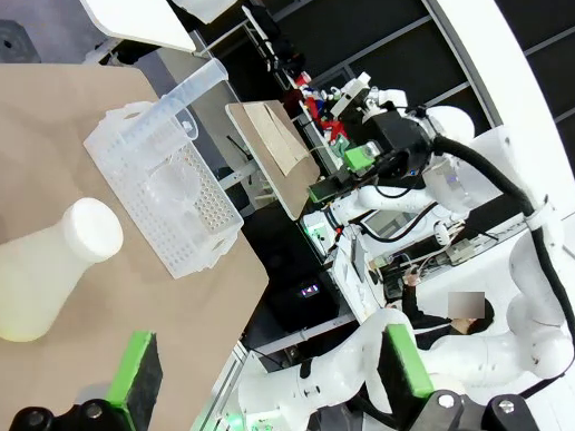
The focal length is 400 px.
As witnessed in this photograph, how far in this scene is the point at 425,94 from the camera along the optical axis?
4.317 m

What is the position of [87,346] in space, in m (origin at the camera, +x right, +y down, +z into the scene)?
(-0.230, 0.151, 0.407)

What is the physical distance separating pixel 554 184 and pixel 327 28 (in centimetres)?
325.0

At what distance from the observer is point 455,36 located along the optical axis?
3855 mm

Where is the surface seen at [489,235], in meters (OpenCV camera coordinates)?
(2.299, 0.215, 4.187)

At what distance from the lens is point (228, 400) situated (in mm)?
789

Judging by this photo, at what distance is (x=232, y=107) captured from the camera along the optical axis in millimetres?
1729

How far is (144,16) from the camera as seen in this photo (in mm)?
1062

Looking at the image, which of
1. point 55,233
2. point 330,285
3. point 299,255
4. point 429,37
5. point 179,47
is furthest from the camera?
point 429,37

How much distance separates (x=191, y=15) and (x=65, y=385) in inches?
89.43

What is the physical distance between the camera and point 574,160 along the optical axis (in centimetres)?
396.0

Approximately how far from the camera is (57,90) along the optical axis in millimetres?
564

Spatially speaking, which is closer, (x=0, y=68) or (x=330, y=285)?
(x=0, y=68)

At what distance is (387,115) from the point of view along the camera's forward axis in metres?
0.541

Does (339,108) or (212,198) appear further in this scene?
(212,198)

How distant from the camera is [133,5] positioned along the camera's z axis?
1024 millimetres

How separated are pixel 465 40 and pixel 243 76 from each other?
2.563 metres

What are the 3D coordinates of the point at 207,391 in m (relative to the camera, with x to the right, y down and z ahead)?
(-0.117, 0.262, 0.552)

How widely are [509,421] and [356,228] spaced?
2.511 metres

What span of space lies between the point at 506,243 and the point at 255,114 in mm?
3531

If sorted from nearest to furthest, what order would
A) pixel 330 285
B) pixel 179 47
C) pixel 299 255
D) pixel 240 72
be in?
pixel 179 47 < pixel 299 255 < pixel 330 285 < pixel 240 72

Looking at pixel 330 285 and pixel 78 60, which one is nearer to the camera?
pixel 78 60

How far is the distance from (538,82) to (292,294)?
359.0 cm
